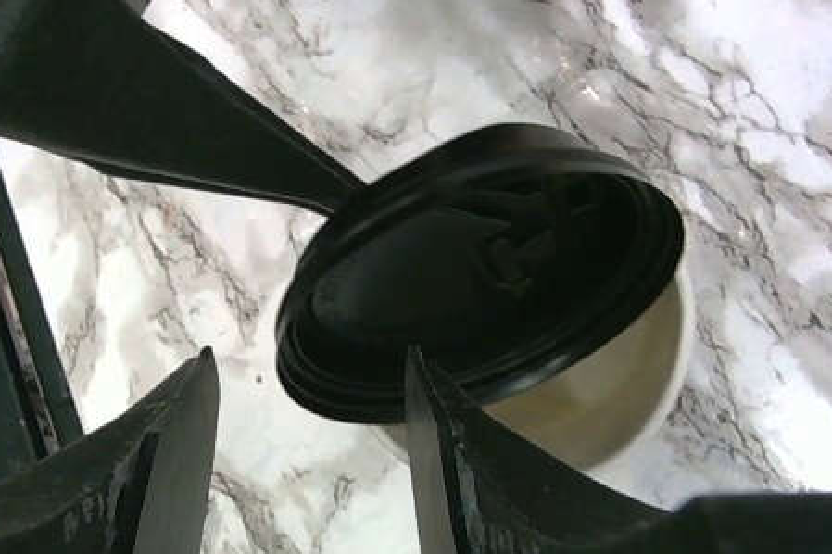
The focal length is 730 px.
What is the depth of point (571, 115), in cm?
28.4
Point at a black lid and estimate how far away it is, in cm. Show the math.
Location: (508, 251)
Edge pixels: (278, 370), (649, 184)
Span in pixels = √((649 - 278)² + (370 - 184)²) = 415 px
Real span ≈ 8.8 cm
Distance = focal length × real span / span in pixels = 730 × 8.8 / 415 = 15.5 cm
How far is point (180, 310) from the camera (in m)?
0.352
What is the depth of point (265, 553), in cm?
32.3
